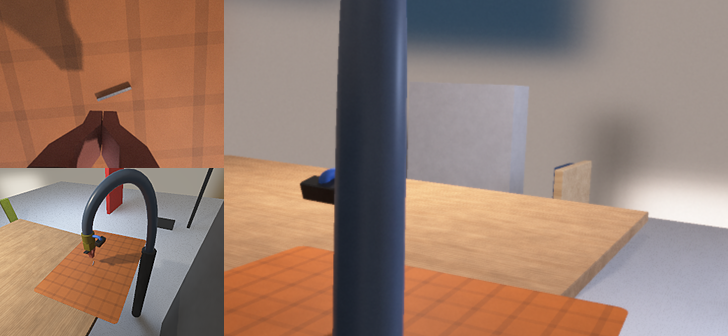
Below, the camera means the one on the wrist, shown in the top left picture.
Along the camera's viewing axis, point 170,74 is 16 centimetres out.
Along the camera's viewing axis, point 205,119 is 18 centimetres out.
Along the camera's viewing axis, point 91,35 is 15 centimetres out.
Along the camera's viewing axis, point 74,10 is 15 centimetres out.
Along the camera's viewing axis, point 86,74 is 16 centimetres out.
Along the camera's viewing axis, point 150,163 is 8 centimetres out.
